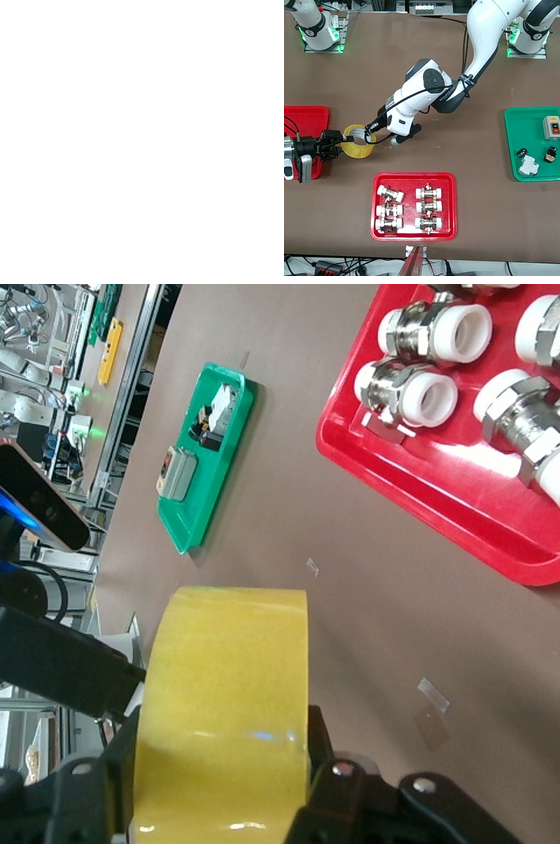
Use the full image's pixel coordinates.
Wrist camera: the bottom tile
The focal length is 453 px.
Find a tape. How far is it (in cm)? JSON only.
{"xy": [222, 682], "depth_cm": 14.2}
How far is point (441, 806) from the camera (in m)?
0.100
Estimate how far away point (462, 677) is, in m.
0.338
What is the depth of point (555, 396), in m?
0.280
